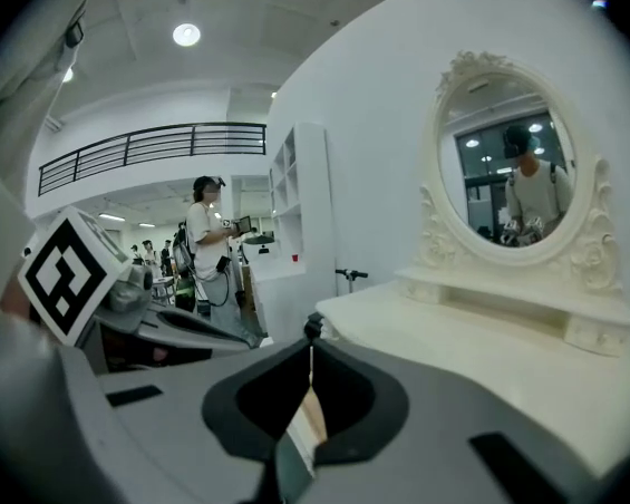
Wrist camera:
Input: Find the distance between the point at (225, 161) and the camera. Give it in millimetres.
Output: 2642 mm
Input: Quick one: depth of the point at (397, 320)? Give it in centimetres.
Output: 41.8 cm
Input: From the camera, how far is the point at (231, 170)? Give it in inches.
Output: 106.0 in
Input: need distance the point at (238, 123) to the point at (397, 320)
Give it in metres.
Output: 3.986 m
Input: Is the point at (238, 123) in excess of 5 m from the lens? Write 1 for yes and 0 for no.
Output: 0
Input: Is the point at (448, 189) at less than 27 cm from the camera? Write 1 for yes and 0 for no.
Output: 0
